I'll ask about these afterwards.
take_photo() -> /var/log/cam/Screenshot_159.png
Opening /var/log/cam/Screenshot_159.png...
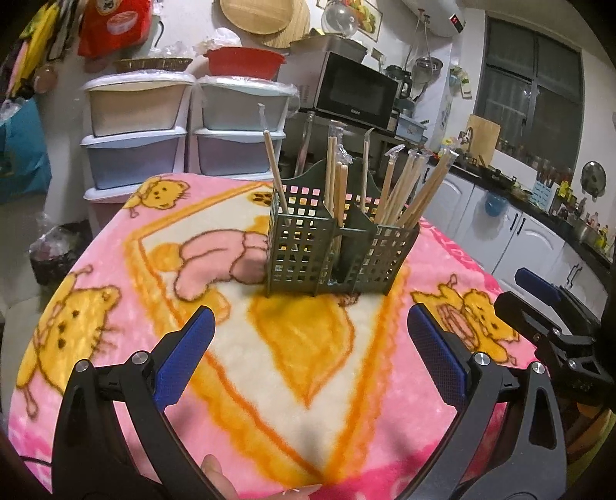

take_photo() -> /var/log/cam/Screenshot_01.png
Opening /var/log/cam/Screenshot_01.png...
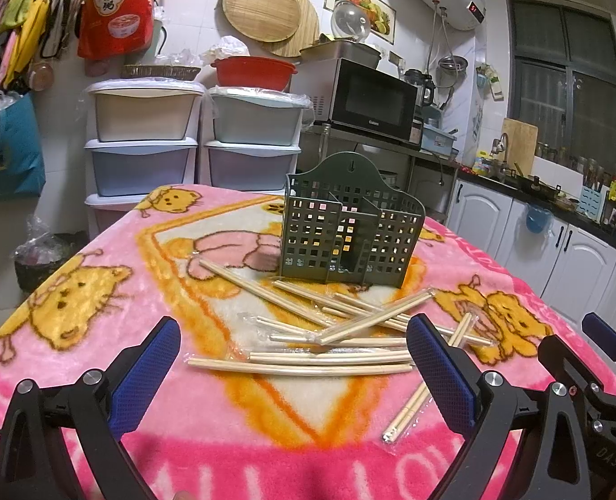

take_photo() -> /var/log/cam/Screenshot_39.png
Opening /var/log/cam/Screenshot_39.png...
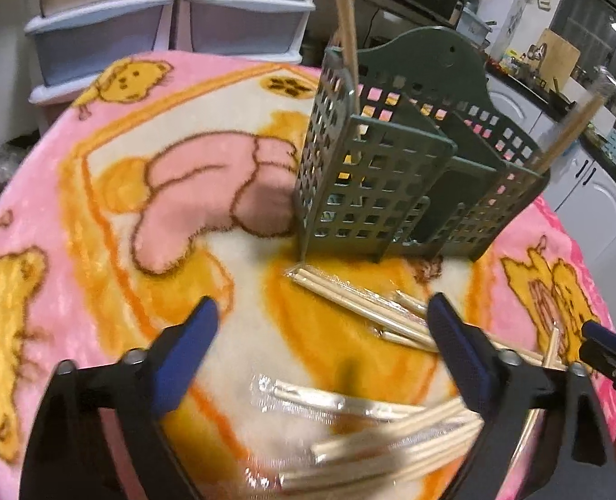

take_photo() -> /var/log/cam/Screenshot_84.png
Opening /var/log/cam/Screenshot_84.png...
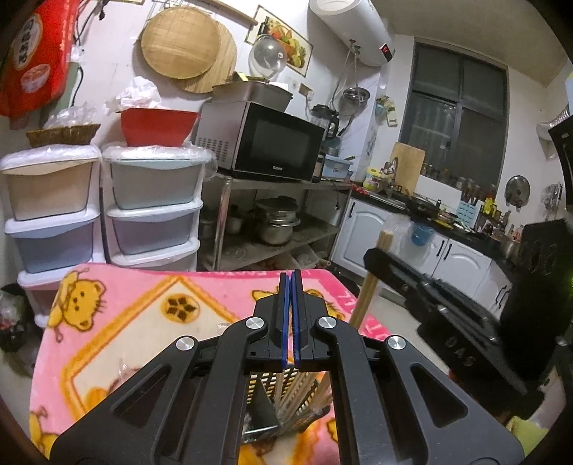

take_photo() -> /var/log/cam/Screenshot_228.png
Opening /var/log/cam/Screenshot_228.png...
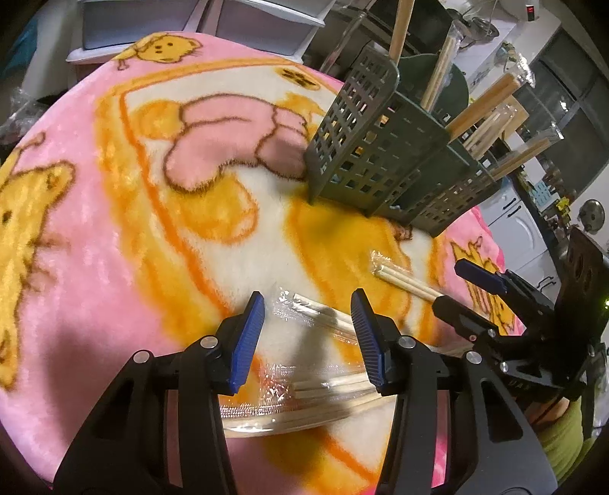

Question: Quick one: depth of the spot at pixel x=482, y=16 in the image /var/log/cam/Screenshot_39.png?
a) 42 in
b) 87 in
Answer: a

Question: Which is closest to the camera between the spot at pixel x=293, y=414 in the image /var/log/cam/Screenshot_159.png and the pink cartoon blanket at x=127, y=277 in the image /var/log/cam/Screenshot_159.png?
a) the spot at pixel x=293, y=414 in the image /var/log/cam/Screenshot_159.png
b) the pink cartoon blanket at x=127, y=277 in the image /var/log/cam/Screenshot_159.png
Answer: a

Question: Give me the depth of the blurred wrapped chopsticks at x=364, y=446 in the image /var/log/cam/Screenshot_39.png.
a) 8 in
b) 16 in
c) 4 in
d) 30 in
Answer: c

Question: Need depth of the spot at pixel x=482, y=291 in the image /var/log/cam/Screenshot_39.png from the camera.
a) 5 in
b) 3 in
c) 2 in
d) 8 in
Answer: d

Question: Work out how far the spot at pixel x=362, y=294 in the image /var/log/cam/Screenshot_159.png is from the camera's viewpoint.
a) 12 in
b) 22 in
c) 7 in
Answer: a

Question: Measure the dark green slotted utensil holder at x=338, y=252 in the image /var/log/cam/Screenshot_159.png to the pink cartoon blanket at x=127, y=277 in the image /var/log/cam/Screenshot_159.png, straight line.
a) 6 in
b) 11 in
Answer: b

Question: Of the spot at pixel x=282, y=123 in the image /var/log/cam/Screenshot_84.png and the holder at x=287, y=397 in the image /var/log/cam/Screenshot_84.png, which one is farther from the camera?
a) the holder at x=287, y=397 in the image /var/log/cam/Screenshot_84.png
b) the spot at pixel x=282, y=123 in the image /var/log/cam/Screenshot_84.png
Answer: b

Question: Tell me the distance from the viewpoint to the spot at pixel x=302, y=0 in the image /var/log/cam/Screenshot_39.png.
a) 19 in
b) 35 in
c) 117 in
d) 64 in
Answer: a

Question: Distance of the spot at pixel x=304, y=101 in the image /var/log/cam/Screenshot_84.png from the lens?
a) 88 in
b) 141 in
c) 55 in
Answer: c

